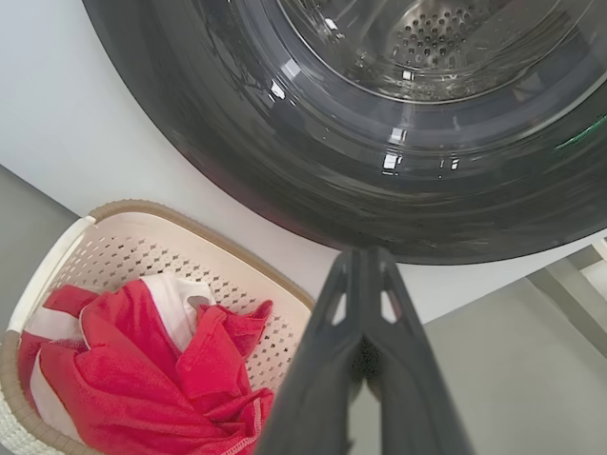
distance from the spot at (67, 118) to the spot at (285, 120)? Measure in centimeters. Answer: About 22 centimeters
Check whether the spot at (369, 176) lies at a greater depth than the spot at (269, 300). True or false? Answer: False
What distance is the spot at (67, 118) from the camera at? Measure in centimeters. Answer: About 46 centimeters
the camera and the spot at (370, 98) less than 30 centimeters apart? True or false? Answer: False
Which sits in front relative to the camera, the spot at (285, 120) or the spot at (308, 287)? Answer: The spot at (285, 120)
